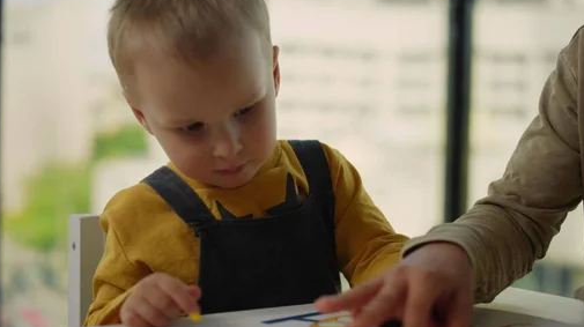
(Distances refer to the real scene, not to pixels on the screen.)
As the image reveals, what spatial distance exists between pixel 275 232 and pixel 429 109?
1874mm

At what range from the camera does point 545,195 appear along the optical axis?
2.63 ft

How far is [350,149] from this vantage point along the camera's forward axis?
2544 millimetres

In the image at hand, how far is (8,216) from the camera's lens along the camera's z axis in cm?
199

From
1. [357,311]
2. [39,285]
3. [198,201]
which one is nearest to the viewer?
[357,311]

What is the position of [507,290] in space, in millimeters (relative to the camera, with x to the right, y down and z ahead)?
(207, 123, 804)

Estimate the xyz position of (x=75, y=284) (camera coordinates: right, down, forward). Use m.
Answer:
(-0.24, 0.13, 0.91)

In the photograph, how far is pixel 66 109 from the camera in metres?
2.08

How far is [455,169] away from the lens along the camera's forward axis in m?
2.68

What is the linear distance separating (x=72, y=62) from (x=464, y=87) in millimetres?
1250

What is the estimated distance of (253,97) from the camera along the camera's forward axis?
2.64 feet

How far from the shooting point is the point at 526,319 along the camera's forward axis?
63 centimetres

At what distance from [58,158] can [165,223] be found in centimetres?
132

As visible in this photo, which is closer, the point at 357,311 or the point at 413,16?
the point at 357,311

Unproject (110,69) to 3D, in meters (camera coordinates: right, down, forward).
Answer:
(-0.46, -0.24, 2.10)

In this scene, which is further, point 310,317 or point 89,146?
point 89,146

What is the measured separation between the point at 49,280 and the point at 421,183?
3.97ft

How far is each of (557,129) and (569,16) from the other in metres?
1.87

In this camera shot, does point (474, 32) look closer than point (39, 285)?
No

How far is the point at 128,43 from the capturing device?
2.68ft

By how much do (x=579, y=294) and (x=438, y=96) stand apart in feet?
6.20

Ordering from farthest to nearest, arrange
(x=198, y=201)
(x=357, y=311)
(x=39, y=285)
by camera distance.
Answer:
(x=39, y=285)
(x=198, y=201)
(x=357, y=311)

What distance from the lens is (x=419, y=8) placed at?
8.59 feet
